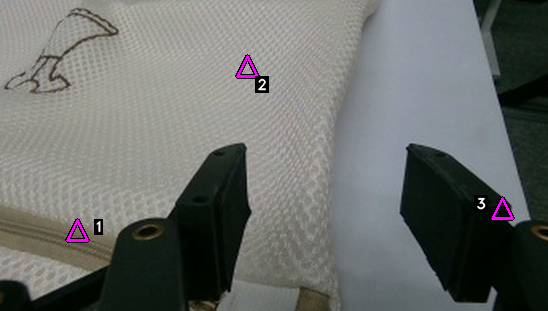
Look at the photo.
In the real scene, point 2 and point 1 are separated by 129 millimeters, point to point.
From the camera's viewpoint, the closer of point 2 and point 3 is point 3.
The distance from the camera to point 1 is 139 millimeters.
